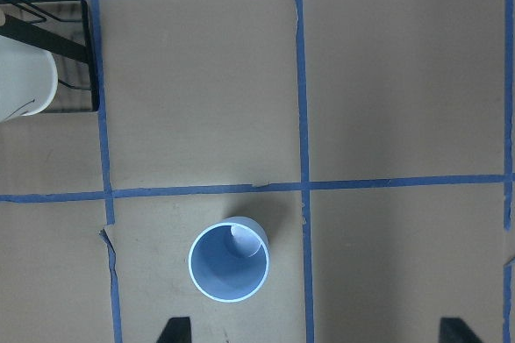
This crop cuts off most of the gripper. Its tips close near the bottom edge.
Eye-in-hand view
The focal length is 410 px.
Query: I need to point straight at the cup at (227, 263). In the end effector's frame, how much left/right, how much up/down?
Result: 0.076 m left / 0.072 m down
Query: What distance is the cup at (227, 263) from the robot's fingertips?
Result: 0.321 m
